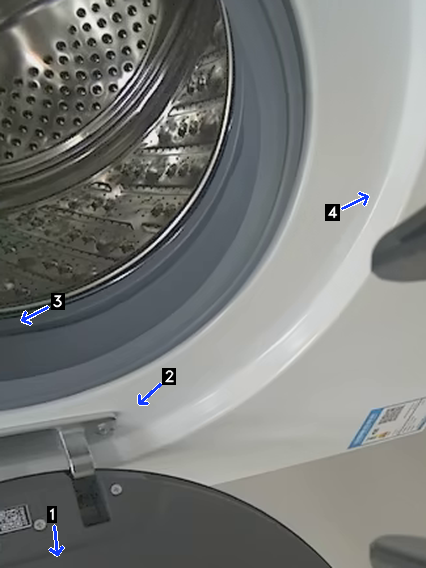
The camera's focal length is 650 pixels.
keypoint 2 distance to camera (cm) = 50.4
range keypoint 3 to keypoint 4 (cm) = 26.4
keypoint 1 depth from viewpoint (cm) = 43.2
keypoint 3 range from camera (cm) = 50.8
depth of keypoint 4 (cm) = 44.9
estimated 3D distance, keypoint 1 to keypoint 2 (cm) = 12.5
